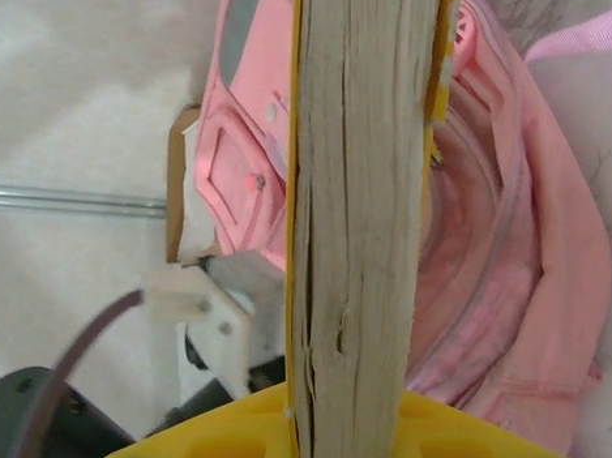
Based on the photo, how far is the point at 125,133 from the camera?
0.806m

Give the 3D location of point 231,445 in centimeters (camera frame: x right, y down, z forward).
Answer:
(-1.0, 3.0, 7.3)

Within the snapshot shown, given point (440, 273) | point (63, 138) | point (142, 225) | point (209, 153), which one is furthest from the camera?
point (142, 225)

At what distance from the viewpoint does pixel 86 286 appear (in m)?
0.943

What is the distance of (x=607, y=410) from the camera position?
25.8cm

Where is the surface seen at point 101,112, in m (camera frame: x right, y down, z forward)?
(-0.292, -0.166, 0.746)

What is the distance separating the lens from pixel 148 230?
1.037 metres

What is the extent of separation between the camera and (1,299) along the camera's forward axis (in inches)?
34.25

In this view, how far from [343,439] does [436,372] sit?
0.218 m

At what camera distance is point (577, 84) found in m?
0.280

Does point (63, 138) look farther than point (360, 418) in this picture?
Yes

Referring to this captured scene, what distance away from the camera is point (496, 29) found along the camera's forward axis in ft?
0.884

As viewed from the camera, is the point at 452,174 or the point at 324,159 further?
the point at 452,174

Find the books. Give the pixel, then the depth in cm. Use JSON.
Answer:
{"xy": [366, 157], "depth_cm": 5.7}

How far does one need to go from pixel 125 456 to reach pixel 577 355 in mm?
235

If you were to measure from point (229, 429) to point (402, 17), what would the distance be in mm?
59

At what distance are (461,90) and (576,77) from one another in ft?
0.220

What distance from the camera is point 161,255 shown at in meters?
1.033
